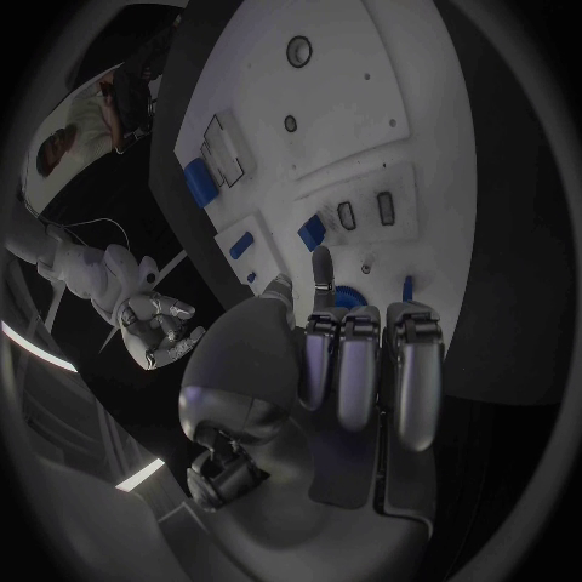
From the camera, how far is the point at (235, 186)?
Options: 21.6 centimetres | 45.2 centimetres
21.6 centimetres
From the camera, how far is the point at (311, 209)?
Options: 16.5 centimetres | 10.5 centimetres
16.5 centimetres
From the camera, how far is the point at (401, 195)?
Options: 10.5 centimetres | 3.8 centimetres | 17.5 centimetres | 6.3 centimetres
10.5 centimetres
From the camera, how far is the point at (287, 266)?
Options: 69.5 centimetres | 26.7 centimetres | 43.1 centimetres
26.7 centimetres
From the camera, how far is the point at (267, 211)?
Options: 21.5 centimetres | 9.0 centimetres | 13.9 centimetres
21.5 centimetres
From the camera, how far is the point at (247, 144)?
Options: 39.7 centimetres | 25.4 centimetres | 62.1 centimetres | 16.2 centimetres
16.2 centimetres
